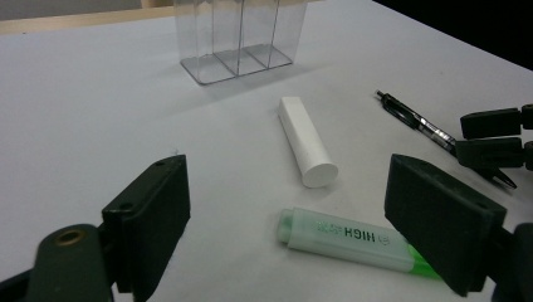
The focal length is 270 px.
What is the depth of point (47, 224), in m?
0.159
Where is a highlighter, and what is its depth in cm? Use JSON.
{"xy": [326, 235], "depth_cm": 16.2}
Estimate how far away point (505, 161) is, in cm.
20.5
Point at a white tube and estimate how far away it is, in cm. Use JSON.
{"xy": [318, 170], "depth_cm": 19.1}
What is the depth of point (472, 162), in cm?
21.7
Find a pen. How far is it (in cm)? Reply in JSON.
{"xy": [414, 120], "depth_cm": 27.2}
